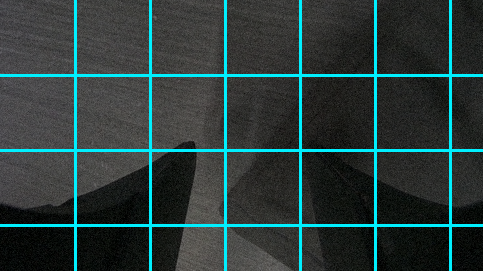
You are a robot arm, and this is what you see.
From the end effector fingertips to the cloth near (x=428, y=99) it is 8.7 cm.
